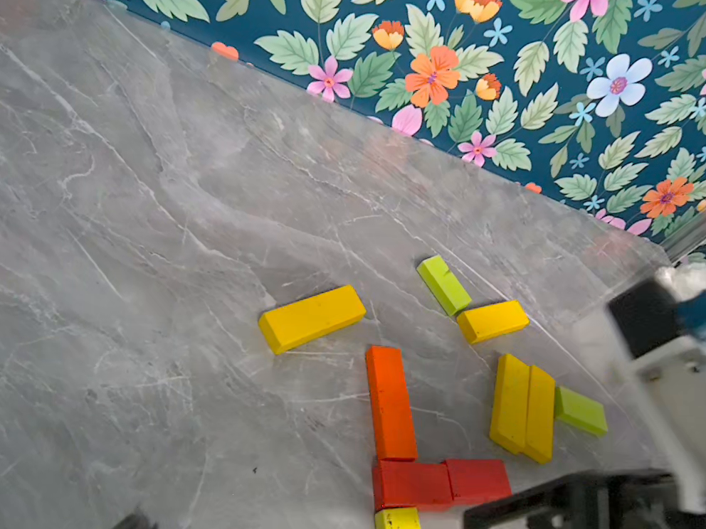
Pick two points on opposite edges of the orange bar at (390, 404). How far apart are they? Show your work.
Actual span ≈ 8.6 cm
Endpoints: (383, 347), (398, 459)
Apparent span = sqrt((398 - 383)^2 + (459 - 347)^2) = 113 px
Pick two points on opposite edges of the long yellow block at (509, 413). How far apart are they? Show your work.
Actual span ≈ 8.9 cm
Endpoints: (506, 449), (514, 356)
Apparent span = sqrt((514 - 506)^2 + (449 - 356)^2) = 93 px
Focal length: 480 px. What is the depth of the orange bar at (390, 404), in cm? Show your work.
Distance from the camera = focal length * actual span / apparent span = 480 * 8.6 / 113 = 36.5 cm
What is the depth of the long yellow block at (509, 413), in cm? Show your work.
Distance from the camera = focal length * actual span / apparent span = 480 * 8.9 / 93 = 45.9 cm
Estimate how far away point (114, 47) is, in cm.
47.7
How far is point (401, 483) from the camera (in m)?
0.346
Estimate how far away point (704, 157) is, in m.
0.787
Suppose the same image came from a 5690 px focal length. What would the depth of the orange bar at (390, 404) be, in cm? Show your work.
Distance from the camera = focal length * actual span / apparent span = 5690 * 8.6 / 113 = 433.0 cm
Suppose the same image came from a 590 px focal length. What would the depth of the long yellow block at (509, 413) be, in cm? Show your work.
Distance from the camera = focal length * actual span / apparent span = 590 * 8.9 / 93 = 56.5 cm
